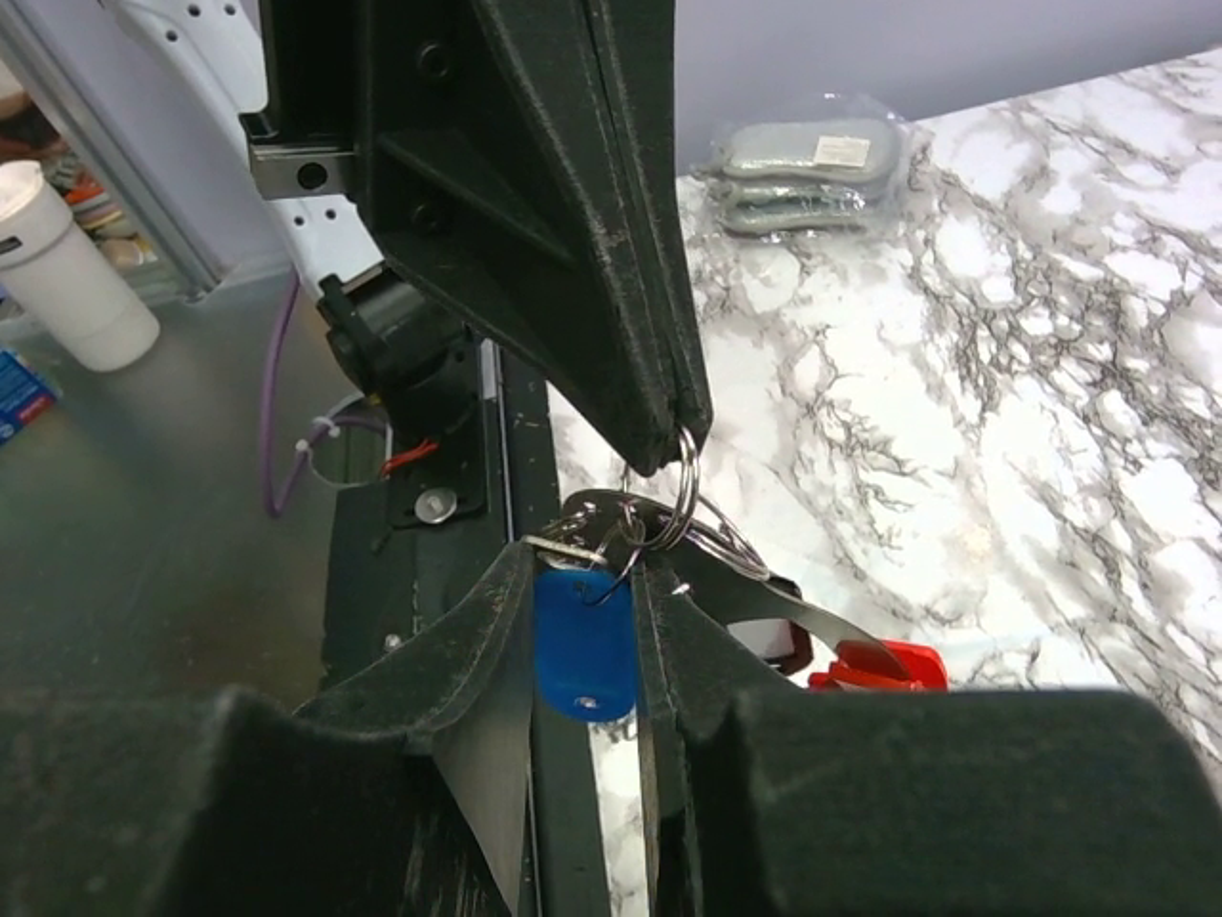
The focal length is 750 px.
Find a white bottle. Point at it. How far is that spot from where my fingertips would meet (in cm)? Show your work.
Where the fingertips would meet: at (585, 562), depth ≈ 14.9 cm
White bottle: at (52, 268), depth ≈ 60.9 cm
Ahead = object depth - fingertip depth = 60.9 - 14.9 = 46.0 cm
Right of the fingertips ≈ -45.8 cm
Down from the fingertips ≈ -17.9 cm
Straight-line distance = √(ahead² + right² + down²) = √(46.0² + (-45.8)² + (-17.9)²) = 67.3 cm
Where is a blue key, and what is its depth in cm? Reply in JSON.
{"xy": [583, 639], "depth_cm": 14.7}
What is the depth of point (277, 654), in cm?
47.5
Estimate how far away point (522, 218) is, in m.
0.128
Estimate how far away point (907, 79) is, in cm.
72.7
